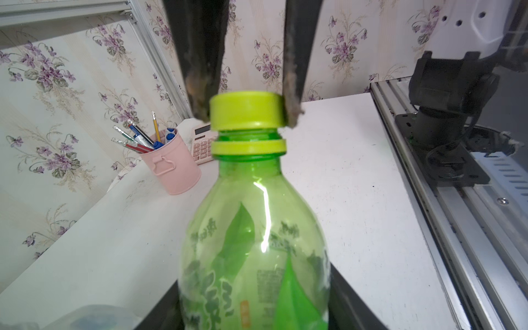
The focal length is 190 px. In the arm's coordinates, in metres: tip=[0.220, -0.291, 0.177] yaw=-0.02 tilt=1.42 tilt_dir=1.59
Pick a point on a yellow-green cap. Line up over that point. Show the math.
Yellow-green cap: pixel (245, 111)
Where the gripper would land: (261, 267)
Gap right in the picture ≈ 0.014 m (measured parallel to the ground, though from here the point appears left of the landing spot)
Gap up in the picture ≈ 0.016 m
Picture right, in the arm's axes = (cos(yaw), sin(yaw)) = (cos(-0.02), sin(-0.02)) = (1.000, -0.020)
Picture up, in the arm's axes = (-sin(yaw), cos(yaw)) = (0.020, 1.000)
Move = gap right × picture right + gap up × picture up = 0.014 × (1.000, -0.020) + 0.016 × (0.020, 1.000) = (0.014, 0.016) m
Target = tip + move = (0.220, -0.291) + (0.014, 0.016) = (0.234, -0.275) m
Length of the move = √(0.014² + 0.016²) = 0.021 m
Lined up to begin with (within 0.02 m)? 0.021 ≥ 0.02, so no
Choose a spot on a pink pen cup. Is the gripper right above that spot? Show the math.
Pink pen cup: pixel (171, 162)
Where the gripper would land: (261, 267)
Gap right in the picture ≈ -0.211 m
Gap up in the picture ≈ 0.264 m
Picture right, in the arm's axes = (cos(yaw), sin(yaw)) = (cos(-0.02), sin(-0.02)) = (1.000, -0.020)
Picture up, in the arm's axes = (-sin(yaw), cos(yaw)) = (0.020, 1.000)
Move = gap right × picture right + gap up × picture up = -0.211 × (1.000, -0.020) + 0.264 × (0.020, 1.000) = (-0.206, 0.268) m
Target = tip + move = (0.220, -0.291) + (-0.206, 0.268) = (0.014, -0.023) m
Length of the move = √((-0.206)² + 0.268²) = 0.338 m
Lined up (within 0.02 m)? 0.338 ≥ 0.02, so no
